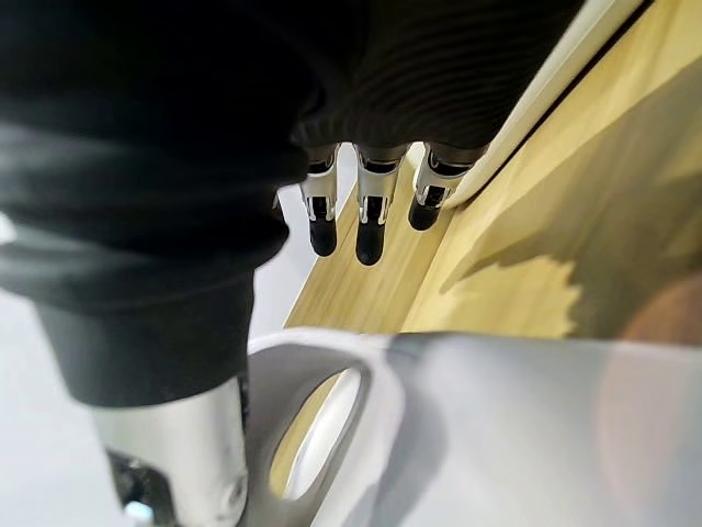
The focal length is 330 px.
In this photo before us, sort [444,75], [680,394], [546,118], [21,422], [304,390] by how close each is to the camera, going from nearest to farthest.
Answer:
1. [680,394]
2. [444,75]
3. [304,390]
4. [546,118]
5. [21,422]

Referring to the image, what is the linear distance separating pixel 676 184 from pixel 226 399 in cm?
11.5

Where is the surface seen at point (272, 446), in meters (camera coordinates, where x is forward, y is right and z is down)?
(0.134, -0.028, 0.069)

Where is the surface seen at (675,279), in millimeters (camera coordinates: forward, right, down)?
(70, 71, 1)

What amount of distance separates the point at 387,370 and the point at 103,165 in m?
0.103

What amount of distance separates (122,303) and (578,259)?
11.9 cm

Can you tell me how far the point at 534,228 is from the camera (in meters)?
0.139

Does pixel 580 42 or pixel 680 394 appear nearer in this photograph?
pixel 680 394

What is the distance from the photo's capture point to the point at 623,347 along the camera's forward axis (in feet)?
0.273

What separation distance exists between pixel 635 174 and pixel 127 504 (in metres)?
0.150

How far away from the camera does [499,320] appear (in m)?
0.130

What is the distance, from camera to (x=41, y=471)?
0.286 m

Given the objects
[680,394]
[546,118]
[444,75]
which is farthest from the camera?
[546,118]

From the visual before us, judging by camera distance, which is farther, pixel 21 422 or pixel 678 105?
pixel 21 422

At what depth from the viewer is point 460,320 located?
0.541 ft

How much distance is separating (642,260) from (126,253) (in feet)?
0.355

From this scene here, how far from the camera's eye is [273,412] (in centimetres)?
13.6

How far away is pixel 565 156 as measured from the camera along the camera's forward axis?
0.475 feet

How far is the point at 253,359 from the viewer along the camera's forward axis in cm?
12.0

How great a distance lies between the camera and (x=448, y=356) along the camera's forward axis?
10.8 centimetres

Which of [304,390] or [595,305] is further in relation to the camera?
[304,390]

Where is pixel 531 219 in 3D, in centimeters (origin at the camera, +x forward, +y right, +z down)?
(14.5, 8.3, -2.5)
